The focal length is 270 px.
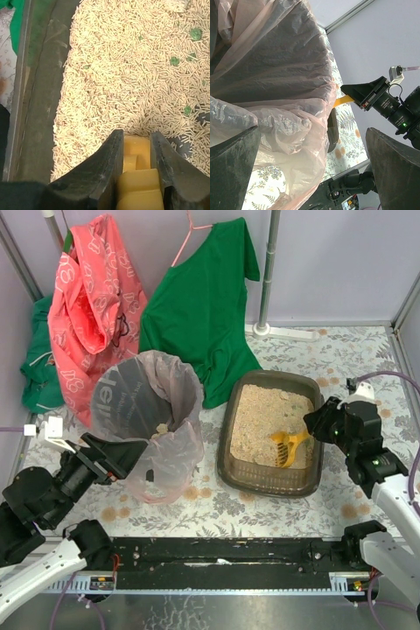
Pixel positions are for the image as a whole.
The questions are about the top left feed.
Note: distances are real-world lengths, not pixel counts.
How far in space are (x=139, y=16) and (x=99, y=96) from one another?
4.28 inches

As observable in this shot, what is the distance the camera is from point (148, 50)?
12.28 inches

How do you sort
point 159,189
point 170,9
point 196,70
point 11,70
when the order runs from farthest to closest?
point 11,70 > point 170,9 > point 196,70 > point 159,189

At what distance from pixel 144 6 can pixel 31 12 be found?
0.128 m

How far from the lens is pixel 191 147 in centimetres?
27.0

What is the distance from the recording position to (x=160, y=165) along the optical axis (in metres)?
0.097

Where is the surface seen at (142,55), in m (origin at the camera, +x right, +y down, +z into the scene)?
(0.045, -0.058, 0.317)

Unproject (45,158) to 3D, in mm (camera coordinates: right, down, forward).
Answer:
(-72, 67, 352)

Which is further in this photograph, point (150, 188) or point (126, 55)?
point (126, 55)

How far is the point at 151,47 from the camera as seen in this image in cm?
31.0

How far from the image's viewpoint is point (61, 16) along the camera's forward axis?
0.348 meters

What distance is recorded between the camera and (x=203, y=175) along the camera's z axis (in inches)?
3.31

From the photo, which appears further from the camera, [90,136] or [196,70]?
[90,136]

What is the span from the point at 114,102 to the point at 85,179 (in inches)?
9.43

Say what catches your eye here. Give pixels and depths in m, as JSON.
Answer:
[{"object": "scoop handle", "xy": [140, 202], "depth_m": 0.089}]

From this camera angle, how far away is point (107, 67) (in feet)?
1.114

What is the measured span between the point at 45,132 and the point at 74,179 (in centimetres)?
27.4

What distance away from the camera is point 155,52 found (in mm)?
305
